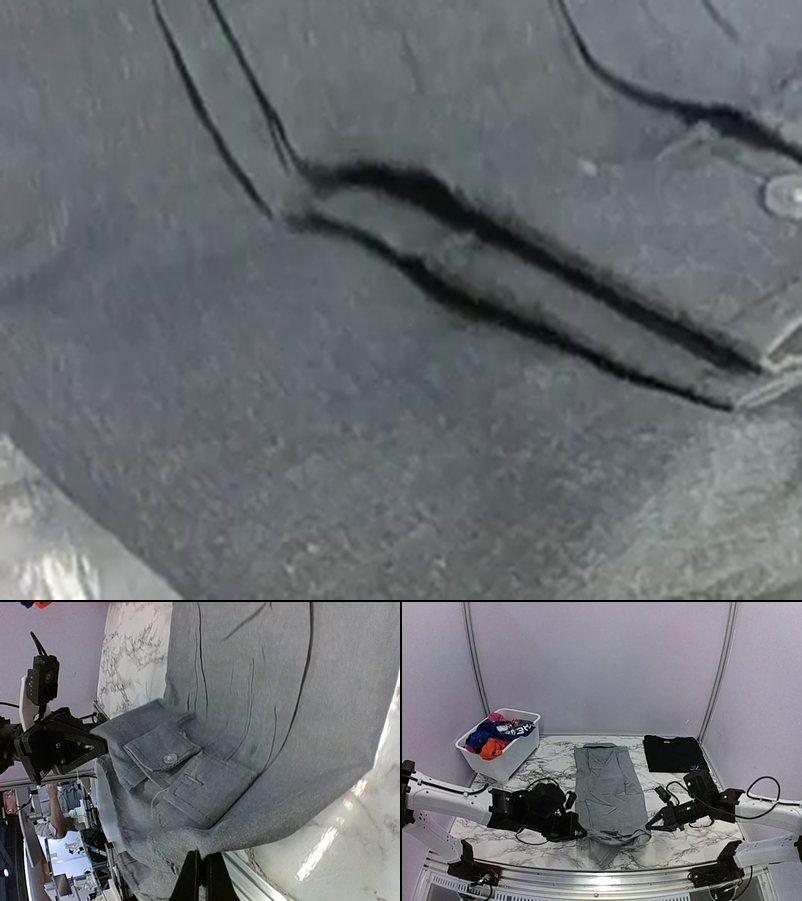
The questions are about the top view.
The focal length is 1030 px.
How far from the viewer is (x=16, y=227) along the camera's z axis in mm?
146

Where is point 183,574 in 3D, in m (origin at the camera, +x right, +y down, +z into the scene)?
(-0.025, 0.032, 0.116)

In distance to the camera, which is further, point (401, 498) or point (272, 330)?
point (272, 330)

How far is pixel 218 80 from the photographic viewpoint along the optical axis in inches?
6.32

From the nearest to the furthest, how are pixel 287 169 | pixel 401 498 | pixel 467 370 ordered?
pixel 401 498, pixel 467 370, pixel 287 169

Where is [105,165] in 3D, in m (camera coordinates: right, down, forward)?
(-0.046, -0.019, 0.153)

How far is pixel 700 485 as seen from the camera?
0.118 metres

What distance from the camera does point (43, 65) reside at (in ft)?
0.475

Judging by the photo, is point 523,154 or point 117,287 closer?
point 117,287

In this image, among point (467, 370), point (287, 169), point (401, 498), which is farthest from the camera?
point (287, 169)

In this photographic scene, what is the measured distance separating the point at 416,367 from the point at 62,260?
56 millimetres

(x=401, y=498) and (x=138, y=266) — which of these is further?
(x=138, y=266)

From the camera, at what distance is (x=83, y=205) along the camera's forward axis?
15.1cm

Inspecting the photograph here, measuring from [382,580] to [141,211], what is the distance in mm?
77

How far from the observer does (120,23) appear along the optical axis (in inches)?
5.93

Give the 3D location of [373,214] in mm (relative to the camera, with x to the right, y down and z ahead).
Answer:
(-5, -14, 170)

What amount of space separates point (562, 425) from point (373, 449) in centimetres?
2.4

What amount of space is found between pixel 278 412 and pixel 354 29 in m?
0.073

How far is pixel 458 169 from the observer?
0.586 ft

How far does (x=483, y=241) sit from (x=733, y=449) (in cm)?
5.5

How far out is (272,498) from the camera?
11.7 cm

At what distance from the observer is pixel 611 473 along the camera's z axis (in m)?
0.118

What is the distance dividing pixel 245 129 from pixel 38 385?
2.13 inches
